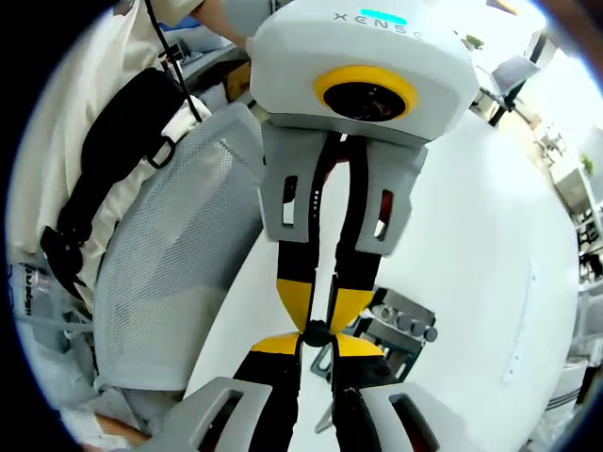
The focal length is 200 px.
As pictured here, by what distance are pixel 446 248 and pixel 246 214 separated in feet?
1.12

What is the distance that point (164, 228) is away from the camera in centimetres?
21.3

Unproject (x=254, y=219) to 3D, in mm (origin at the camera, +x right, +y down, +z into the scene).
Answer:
(-93, -31, 326)

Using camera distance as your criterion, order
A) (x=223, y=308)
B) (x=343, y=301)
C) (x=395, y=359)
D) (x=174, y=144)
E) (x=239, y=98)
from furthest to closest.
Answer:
(x=239, y=98), (x=223, y=308), (x=395, y=359), (x=174, y=144), (x=343, y=301)

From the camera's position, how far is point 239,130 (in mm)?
231

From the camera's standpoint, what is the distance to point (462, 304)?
0.25m

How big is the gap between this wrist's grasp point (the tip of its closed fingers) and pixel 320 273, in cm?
15.5

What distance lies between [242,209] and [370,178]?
256 mm

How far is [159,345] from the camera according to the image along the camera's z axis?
203 mm

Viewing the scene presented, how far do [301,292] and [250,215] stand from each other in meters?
0.24

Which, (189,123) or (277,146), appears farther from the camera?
(189,123)

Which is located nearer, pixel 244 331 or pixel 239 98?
pixel 244 331

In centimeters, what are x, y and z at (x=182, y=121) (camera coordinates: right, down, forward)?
(-15.7, -14.4, 17.7)

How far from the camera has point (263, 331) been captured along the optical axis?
0.26 metres

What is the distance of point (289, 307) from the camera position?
0.12m

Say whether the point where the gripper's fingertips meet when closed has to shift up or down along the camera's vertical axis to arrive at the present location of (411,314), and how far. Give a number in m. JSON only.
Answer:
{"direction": "down", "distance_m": 0.033}

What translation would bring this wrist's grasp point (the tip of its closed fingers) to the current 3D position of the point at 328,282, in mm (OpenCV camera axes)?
(22, 1, 149)

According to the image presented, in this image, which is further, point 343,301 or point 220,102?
point 220,102

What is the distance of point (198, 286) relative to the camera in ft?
0.90

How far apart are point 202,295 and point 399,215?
30.5cm

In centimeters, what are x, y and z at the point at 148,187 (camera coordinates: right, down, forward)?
(-19.5, -6.1, 17.7)

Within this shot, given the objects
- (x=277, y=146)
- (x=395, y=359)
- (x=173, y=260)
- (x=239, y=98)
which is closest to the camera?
(x=277, y=146)

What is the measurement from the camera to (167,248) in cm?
22.3

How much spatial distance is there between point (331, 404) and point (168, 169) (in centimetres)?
39.0

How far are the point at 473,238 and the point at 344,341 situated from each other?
352 mm

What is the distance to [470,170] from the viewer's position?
0.33m

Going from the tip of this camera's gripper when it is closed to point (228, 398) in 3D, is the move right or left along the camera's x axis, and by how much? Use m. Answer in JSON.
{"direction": "left", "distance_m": 0.032}
